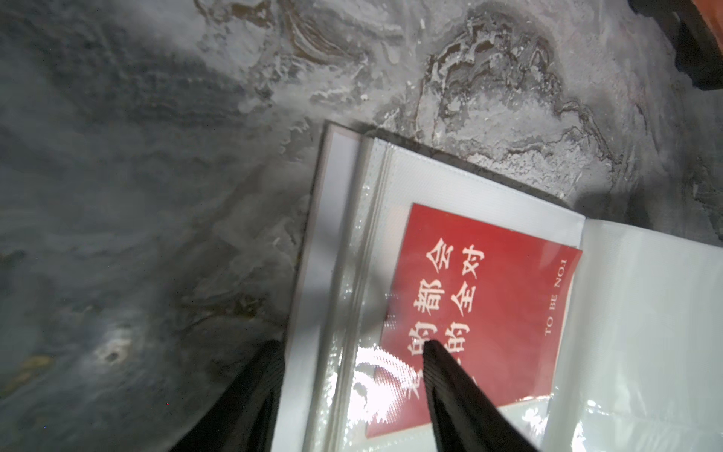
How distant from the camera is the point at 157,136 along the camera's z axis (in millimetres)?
75

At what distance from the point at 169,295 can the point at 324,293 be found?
0.051 metres

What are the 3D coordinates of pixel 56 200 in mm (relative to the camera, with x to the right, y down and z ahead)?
(-80, -3, 67)

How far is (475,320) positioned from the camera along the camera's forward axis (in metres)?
0.130

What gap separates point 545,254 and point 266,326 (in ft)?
0.522

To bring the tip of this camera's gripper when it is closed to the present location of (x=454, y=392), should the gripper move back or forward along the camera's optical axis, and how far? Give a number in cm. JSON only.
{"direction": "back", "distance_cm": 2.7}

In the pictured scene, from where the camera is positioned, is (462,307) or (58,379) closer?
(58,379)

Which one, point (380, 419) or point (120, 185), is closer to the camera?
point (120, 185)

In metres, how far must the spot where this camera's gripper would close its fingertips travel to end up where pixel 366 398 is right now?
0.024

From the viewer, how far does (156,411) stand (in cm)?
8.0

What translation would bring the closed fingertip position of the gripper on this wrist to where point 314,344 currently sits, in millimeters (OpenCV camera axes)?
(-16, -3, 4)

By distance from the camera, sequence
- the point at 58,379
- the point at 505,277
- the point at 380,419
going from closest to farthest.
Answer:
the point at 58,379 → the point at 380,419 → the point at 505,277

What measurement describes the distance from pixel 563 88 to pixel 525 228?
9.9 cm

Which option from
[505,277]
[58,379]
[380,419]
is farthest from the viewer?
[505,277]

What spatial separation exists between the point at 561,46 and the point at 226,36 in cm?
20.0

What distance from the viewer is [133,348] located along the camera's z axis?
0.076 metres

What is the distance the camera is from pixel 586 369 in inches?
6.22

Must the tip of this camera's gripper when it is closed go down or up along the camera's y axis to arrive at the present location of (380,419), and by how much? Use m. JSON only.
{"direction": "down", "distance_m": 0.033}

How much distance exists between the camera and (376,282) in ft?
0.343

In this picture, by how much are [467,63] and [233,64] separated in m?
0.110

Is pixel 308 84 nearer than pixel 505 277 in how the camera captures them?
Yes

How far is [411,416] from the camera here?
0.117 metres

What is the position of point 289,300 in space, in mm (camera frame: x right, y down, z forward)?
(-26, 31, 97)

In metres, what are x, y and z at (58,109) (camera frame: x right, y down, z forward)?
(-0.078, -0.026, 0.066)

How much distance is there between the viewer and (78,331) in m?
0.070

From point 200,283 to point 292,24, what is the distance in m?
0.089

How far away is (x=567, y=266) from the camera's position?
16.4 cm
